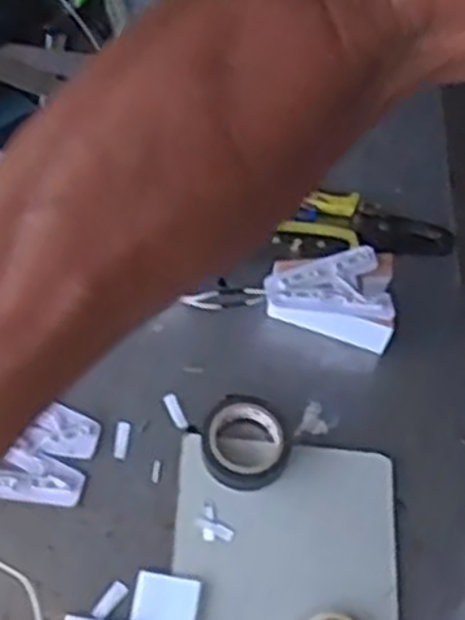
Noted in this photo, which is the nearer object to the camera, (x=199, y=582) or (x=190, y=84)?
(x=190, y=84)

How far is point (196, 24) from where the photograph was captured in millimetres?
231

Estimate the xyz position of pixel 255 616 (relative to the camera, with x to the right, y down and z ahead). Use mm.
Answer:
(12, 186, 595)

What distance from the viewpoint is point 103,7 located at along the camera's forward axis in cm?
83.6

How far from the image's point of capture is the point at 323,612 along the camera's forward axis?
23.62 inches

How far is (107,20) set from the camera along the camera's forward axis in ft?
2.75

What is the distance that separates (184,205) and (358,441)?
17.69 inches

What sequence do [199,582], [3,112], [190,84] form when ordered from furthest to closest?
[3,112], [199,582], [190,84]

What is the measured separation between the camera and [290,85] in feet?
0.76

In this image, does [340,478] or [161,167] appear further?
[340,478]

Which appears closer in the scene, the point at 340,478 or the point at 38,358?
the point at 38,358

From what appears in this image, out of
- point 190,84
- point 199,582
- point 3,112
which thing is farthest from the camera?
point 3,112

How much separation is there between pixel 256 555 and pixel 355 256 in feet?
0.71

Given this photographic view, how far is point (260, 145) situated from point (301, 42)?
0.03m

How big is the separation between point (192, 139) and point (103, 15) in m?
0.66

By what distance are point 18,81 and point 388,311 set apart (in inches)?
14.38

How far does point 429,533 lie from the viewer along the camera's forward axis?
630mm

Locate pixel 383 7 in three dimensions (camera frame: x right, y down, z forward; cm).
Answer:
(3.8, -7.6, 23.0)

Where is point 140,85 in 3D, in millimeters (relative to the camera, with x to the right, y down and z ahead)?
(-23, -57, 229)

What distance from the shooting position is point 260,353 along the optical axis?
686mm

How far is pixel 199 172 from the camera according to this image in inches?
9.11

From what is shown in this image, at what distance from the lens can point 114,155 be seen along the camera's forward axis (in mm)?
225

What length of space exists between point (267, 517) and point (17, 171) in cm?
43.4
